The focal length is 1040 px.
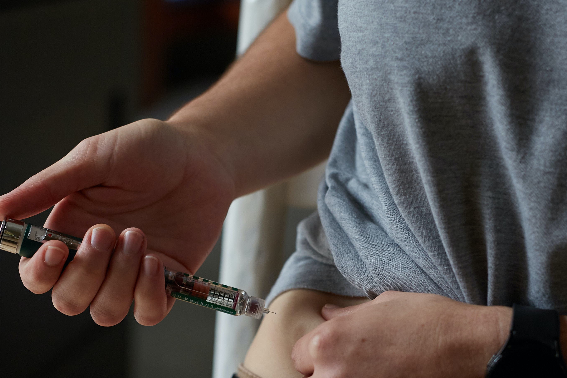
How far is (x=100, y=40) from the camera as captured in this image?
2080 millimetres

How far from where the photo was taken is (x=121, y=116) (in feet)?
7.26

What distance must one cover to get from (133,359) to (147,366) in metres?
0.11

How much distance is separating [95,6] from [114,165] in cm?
134

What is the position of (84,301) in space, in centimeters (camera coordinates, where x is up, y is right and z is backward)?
(-8, -14, -73)

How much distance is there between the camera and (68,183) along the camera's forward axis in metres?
0.74

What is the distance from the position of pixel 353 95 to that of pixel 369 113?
34mm

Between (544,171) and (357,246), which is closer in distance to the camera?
(544,171)

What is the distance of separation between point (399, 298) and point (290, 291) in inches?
5.4

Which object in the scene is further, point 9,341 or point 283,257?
point 9,341

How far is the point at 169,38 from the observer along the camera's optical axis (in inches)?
210

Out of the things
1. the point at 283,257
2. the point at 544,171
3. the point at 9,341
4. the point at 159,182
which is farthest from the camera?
the point at 9,341

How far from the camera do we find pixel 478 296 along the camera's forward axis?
725mm

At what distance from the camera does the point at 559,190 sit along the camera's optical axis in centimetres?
67

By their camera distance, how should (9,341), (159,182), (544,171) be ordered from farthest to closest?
(9,341), (159,182), (544,171)

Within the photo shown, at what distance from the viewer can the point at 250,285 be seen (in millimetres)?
979

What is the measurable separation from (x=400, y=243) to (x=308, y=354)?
0.41ft

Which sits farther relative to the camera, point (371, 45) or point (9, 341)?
point (9, 341)

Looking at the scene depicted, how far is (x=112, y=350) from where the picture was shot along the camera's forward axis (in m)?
2.25

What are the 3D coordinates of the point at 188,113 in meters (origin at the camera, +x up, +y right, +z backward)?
(0.06, -0.08, -0.85)

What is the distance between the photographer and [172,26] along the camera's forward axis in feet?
17.5

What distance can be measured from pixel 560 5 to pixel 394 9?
0.11 meters

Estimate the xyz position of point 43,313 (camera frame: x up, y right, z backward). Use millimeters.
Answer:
(-233, -448, -1926)
